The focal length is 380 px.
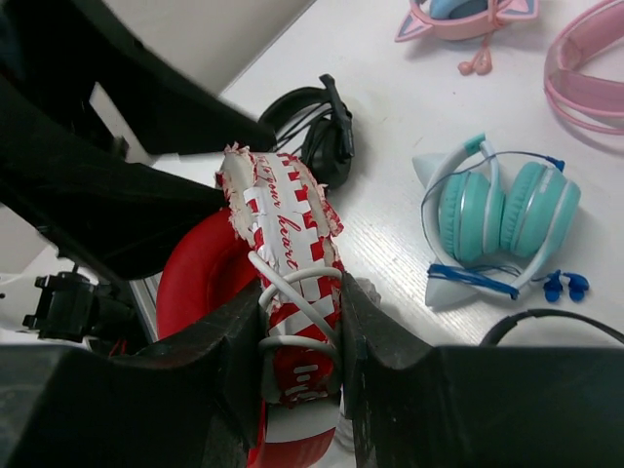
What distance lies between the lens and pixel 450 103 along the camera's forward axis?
486 mm

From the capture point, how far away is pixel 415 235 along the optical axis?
444mm

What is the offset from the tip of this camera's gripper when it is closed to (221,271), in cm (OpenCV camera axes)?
(-3.5, -0.3, 0.7)

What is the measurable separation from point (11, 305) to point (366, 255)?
41.3cm

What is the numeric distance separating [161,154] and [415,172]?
0.297m

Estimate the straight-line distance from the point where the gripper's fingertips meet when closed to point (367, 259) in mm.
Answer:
317

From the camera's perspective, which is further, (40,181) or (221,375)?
(40,181)

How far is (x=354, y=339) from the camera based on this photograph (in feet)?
0.275

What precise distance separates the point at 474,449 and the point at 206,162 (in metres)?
0.670

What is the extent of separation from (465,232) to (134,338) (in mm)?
490

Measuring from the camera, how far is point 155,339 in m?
0.548

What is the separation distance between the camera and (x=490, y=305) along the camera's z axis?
0.383 metres

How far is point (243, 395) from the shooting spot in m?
0.084

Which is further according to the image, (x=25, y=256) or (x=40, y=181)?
(x=25, y=256)

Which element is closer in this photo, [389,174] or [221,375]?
[221,375]

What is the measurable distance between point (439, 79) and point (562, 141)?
0.579 feet

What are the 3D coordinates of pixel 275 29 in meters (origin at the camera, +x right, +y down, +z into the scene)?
(-0.087, -0.390, 0.736)

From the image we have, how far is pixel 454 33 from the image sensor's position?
1.584 ft

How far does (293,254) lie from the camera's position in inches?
4.74

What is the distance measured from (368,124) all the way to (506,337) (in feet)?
1.055

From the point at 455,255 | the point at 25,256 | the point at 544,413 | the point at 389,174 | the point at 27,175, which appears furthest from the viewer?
the point at 25,256

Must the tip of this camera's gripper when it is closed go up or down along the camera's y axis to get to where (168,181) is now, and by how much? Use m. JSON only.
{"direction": "up", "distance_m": 0.039}

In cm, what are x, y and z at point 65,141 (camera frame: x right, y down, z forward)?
(-8.9, -3.1, 13.2)

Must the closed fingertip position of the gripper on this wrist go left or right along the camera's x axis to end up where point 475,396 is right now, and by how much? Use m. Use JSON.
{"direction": "right", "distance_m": 0.019}

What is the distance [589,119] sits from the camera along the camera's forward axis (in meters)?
0.406

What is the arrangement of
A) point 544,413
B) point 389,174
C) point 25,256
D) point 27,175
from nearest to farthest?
point 544,413 → point 27,175 → point 389,174 → point 25,256

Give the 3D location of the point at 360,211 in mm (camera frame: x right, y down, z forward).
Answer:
(50, -26, 488)
